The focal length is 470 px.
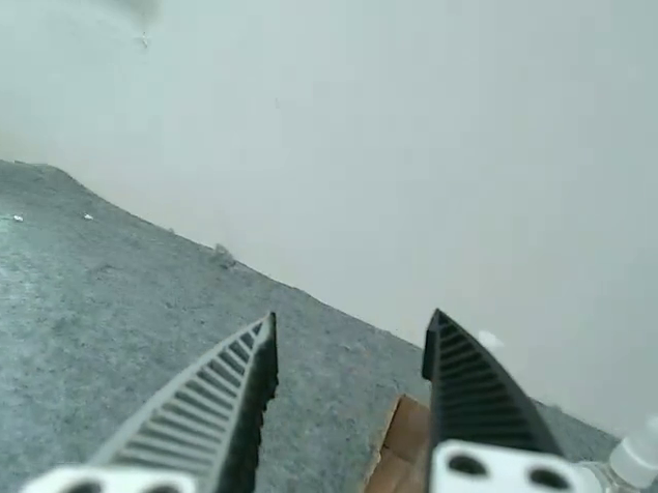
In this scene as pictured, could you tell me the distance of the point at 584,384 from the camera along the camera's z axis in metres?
0.57

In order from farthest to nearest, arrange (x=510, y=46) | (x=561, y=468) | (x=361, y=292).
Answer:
(x=361, y=292), (x=510, y=46), (x=561, y=468)

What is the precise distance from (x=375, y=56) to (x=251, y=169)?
0.21m

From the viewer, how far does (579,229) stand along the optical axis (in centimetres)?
51.5

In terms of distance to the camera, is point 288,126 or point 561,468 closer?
point 561,468

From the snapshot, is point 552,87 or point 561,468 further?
point 552,87

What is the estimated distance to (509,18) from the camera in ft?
1.48

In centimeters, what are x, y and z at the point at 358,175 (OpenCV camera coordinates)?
(3.5, -8.6, 57.0)

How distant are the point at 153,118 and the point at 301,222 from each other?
0.24 metres

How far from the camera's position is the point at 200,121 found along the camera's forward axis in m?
0.61

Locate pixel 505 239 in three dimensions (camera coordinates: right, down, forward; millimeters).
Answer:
(204, -8, 543)

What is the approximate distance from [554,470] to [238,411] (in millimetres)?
56

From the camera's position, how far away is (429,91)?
0.50 metres

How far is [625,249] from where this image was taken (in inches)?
20.07

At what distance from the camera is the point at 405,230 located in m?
0.57

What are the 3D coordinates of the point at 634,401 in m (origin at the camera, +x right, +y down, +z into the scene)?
(0.372, 0.188, 0.569)

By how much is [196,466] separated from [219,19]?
556 millimetres

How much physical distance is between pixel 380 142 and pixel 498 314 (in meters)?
0.26

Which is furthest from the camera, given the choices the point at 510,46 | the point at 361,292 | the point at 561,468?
the point at 361,292

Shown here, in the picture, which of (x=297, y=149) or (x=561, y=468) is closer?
(x=561, y=468)

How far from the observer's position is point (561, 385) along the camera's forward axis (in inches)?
22.93

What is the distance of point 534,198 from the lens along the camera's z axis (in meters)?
0.52

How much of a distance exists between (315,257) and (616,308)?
36.1cm
